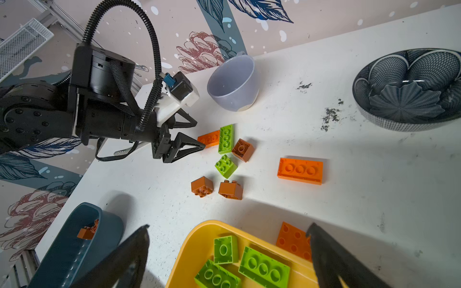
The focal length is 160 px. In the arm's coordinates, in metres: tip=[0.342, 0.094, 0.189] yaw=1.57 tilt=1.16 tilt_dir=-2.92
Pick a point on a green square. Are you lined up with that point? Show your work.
Green square: pixel (226, 252)
Where the gripper would land, going straight down: (275, 250)
Gap right in the picture ≈ -0.082 m
Gap up in the picture ≈ 0.004 m
Picture right, in the arm's axes = (cos(yaw), sin(yaw)) = (cos(1.57), sin(1.57)) = (0.001, 1.000)
Picture up, in the arm's axes = (-sin(yaw), cos(yaw)) = (-1.000, 0.001)
Move = gap right * picture right + gap up * picture up = -0.082 * (0.001, 1.000) + 0.004 * (-1.000, 0.001) = (-0.004, -0.082) m
Goal = tip + move = (0.342, 0.094) + (-0.004, -0.082) = (0.338, 0.012) m
Length of the move = sqrt((-0.004)^2 + (-0.082)^2) = 0.082 m
Lined up (within 0.02 m)? 0.082 >= 0.02, so no
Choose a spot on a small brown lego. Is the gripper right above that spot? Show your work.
Small brown lego: pixel (231, 190)
Where the gripper would land, going straight down: (275, 250)
Gap right in the picture ≈ -0.068 m
Gap up in the picture ≈ 0.086 m
Picture right, in the arm's axes = (cos(yaw), sin(yaw)) = (cos(1.57), sin(1.57)) = (0.001, 1.000)
Picture up, in the arm's axes = (-sin(yaw), cos(yaw)) = (-1.000, 0.001)
Move = gap right * picture right + gap up * picture up = -0.068 * (0.001, 1.000) + 0.086 * (-1.000, 0.001) = (-0.086, -0.068) m
Goal = tip + move = (0.342, 0.094) + (-0.086, -0.068) = (0.256, 0.026) m
Length of the move = sqrt((-0.086)^2 + (-0.068)^2) = 0.110 m
Lined up (within 0.02 m)? 0.110 >= 0.02, so no
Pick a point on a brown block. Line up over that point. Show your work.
Brown block: pixel (244, 149)
Where the gripper would land, going straight down: (275, 250)
Gap right in the picture ≈ -0.043 m
Gap up in the picture ≈ 0.159 m
Picture right, in the arm's axes = (cos(yaw), sin(yaw)) = (cos(1.57), sin(1.57)) = (0.001, 1.000)
Picture up, in the arm's axes = (-sin(yaw), cos(yaw)) = (-1.000, 0.001)
Move = gap right * picture right + gap up * picture up = -0.043 * (0.001, 1.000) + 0.159 * (-1.000, 0.001) = (-0.159, -0.043) m
Goal = tip + move = (0.342, 0.094) + (-0.159, -0.043) = (0.183, 0.051) m
Length of the move = sqrt((-0.159)^2 + (-0.043)^2) = 0.165 m
Lined up before the move (within 0.02 m)? 0.165 >= 0.02, so no
